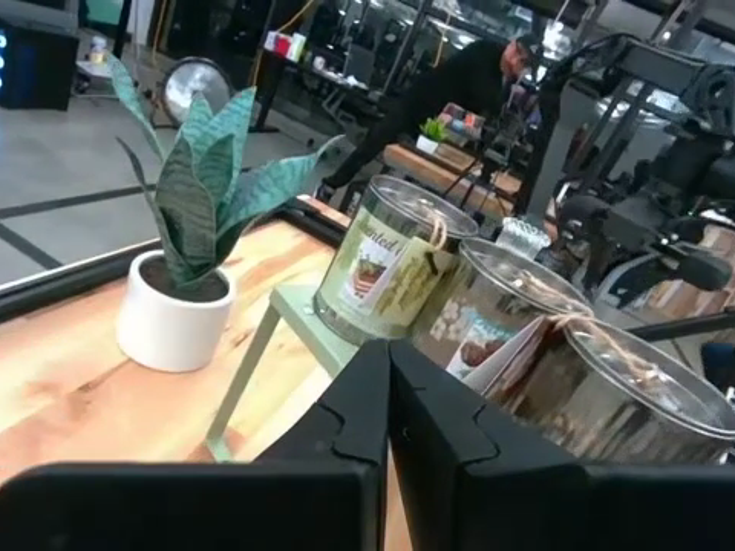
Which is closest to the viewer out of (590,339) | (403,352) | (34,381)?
(403,352)

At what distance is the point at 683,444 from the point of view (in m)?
0.19

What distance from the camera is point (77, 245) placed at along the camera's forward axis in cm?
191.8

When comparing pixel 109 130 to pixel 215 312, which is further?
pixel 109 130

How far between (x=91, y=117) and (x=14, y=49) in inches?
23.62

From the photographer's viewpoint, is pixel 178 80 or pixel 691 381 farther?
pixel 178 80

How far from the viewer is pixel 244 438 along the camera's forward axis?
0.40 m

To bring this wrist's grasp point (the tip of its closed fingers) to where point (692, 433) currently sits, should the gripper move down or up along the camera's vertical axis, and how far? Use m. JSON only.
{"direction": "down", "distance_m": 0.039}

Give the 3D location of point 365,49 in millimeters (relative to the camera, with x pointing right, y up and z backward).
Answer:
(-21, 1619, -3560)

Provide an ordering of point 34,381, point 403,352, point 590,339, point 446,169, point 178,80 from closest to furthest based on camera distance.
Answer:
1. point 403,352
2. point 590,339
3. point 34,381
4. point 446,169
5. point 178,80

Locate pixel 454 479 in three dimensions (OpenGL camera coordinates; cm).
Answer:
(1.1, -2.5, -6.1)

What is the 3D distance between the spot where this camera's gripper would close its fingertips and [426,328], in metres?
0.17

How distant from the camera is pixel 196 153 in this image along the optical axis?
36.8 centimetres

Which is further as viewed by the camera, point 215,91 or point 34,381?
point 215,91

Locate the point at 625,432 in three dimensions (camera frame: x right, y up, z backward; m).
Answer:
(0.100, -0.061, -0.196)

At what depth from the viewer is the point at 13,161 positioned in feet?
7.45

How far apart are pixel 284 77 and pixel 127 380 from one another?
359.3 cm

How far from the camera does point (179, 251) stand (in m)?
0.40

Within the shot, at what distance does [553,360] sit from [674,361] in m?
0.06

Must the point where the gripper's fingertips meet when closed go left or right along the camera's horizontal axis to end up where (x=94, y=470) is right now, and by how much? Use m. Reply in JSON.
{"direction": "left", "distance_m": 0.024}

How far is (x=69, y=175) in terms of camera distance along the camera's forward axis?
2382 millimetres

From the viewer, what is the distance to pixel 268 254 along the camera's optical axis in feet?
2.30

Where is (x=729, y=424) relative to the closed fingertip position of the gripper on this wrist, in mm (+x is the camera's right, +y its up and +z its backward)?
(136, -38, -88)

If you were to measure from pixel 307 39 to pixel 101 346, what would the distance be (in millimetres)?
3572

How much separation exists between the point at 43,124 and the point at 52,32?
1.704 feet

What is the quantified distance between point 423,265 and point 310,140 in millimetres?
4319

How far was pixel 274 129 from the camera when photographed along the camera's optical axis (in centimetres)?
441.2
